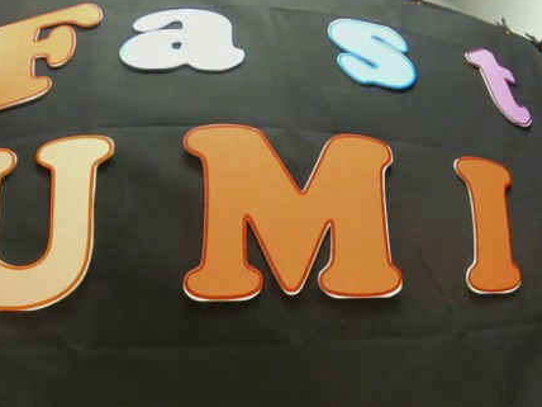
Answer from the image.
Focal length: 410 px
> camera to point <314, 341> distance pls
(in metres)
Approx. 0.63 metres.
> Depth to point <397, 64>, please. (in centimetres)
Approx. 91 centimetres.
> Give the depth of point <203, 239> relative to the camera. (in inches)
Approx. 26 inches.
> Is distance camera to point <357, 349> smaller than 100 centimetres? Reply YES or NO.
YES.
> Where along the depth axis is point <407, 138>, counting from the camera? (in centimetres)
Approx. 83 centimetres.
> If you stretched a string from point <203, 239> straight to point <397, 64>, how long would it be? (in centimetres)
Approx. 68 centimetres.
